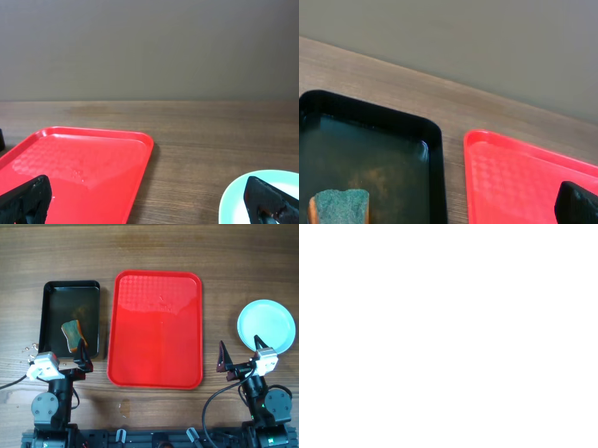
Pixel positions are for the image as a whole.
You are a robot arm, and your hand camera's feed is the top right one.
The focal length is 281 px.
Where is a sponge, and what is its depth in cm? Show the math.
Position in the image: (341, 219)
Edge pixels: (310, 223), (368, 220)
Span in pixels = sqrt((368 - 310)**2 + (223 - 220)**2) = 58 px
True span ~ 4.8 cm
Depth = focal length * true span / span in pixels = 281 * 4.8 / 58 = 23.3 cm
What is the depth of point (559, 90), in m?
0.644
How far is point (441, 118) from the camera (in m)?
0.481
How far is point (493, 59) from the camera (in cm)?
61.3
